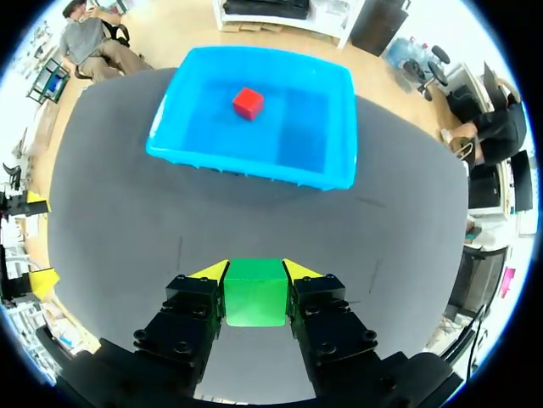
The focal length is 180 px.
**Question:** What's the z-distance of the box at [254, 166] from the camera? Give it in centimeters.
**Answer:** It's roughly 16.5 cm from the lens.

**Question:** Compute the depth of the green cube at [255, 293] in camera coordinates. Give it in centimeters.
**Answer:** It's 8.7 cm away.

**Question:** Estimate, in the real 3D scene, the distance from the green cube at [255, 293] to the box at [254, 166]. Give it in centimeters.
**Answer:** About 11.2 cm apart.

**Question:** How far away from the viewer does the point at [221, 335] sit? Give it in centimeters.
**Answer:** It's 21.7 cm away.

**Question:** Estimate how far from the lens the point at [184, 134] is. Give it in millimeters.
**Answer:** It's 232 mm away.

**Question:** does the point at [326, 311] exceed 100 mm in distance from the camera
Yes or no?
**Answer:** No.

